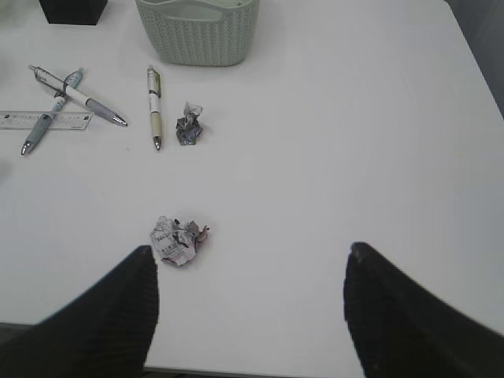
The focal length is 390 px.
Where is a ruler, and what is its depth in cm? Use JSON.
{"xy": [67, 121], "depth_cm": 44.4}
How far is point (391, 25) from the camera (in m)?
0.594
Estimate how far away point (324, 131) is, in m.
0.459
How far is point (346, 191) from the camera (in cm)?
40.6
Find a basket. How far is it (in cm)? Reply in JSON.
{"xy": [190, 31], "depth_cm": 47.2}
